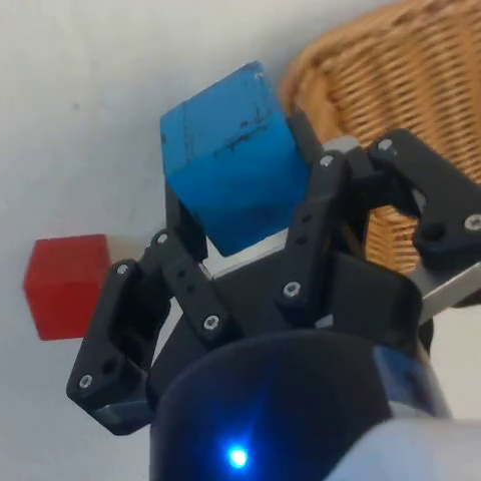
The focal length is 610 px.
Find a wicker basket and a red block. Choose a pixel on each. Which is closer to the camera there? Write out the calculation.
Wicker basket: pixel (402, 67), depth ~ 33.1 cm
Red block: pixel (67, 268), depth ~ 39.0 cm
Depths: 33.1 < 39.0
Answer: wicker basket
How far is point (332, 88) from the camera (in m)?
0.339
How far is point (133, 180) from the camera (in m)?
0.392
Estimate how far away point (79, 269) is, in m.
0.387
